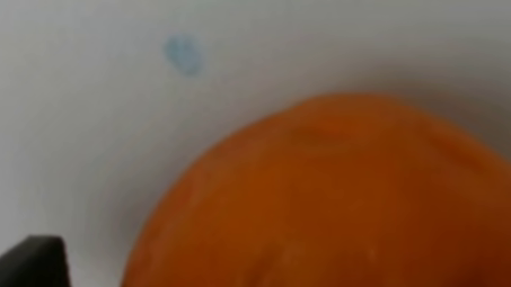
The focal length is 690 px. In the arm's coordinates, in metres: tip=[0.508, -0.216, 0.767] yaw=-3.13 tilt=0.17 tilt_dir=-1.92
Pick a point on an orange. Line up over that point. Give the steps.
Orange: pixel (349, 227)
Where the gripper would land: (319, 261)
Gap right in the image ≈ 0.001 m
Gap up in the image ≈ 0.016 m
Image right, in the arm's axes = (cos(yaw), sin(yaw)) = (cos(-3.13), sin(-3.13)) = (-1.000, -0.012)
Image up, in the arm's axes = (-sin(yaw), cos(yaw)) = (0.012, -1.000)
Move = gap right * image right + gap up * image up = 0.001 * (-1.000, -0.012) + 0.016 * (0.012, -1.000) = (-0.001, -0.016) m
Goal = tip + move = (0.508, -0.216) + (-0.001, -0.016) = (0.507, -0.232) m
Length of the move = sqrt((-0.001)^2 + (-0.016)^2) = 0.016 m
Lined up before moving (within 0.02 m)? 0.016 < 0.02, so yes
